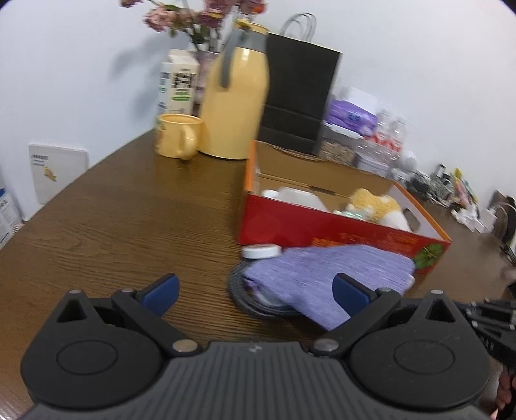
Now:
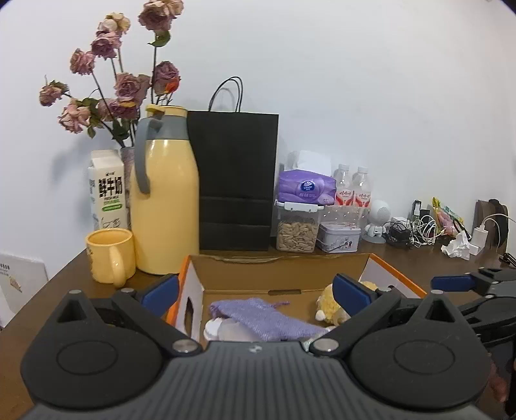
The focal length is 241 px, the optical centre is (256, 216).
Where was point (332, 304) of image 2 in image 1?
[362, 201]
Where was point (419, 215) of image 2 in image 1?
[441, 177]
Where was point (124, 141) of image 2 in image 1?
[200, 45]
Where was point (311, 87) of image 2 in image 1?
[372, 38]
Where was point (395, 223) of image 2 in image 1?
[419, 175]
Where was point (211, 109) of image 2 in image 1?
[284, 35]
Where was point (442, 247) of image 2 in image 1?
[453, 211]
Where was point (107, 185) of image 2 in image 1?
[182, 78]
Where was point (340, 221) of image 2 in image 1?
[373, 156]
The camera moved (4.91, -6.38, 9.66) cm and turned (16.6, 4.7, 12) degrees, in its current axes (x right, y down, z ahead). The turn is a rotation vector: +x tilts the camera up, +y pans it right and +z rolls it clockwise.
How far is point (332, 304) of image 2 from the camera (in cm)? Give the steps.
Match in image 1: (362, 201)
Lens distortion: too large to triangulate
Depth by eye ≈ 30.2 cm
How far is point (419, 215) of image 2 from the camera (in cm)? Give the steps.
Match in image 1: (441, 177)
Lens distortion: too large to triangulate
Depth by eye ≈ 71.4 cm
